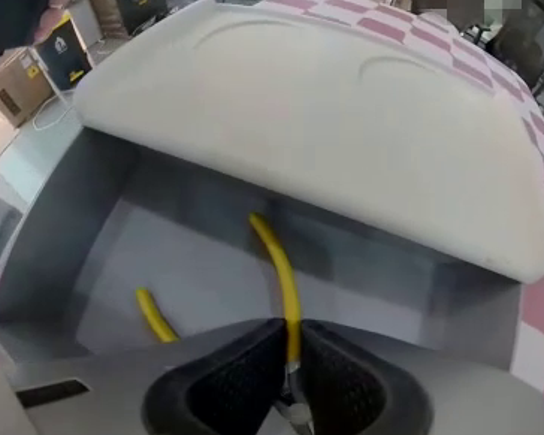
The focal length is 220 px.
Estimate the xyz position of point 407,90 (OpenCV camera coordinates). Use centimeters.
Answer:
(7.5, -7.2, 10.4)

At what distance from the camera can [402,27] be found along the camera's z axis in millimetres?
307

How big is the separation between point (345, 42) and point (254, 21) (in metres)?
0.066

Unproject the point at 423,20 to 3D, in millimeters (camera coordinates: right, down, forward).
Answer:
(337, -454, 346)

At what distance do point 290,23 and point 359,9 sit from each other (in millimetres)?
369

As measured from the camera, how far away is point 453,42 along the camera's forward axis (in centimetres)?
31.1

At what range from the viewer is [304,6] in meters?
0.316

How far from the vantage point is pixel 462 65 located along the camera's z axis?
0.270 m

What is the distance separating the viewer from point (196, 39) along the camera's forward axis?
117mm

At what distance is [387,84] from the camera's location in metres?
0.105

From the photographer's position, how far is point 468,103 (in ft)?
0.340

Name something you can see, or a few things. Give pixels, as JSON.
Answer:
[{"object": "box floor", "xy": [189, 239]}]

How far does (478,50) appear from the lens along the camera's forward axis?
31.9 cm

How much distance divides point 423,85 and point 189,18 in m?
0.167

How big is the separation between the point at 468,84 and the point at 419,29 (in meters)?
0.378
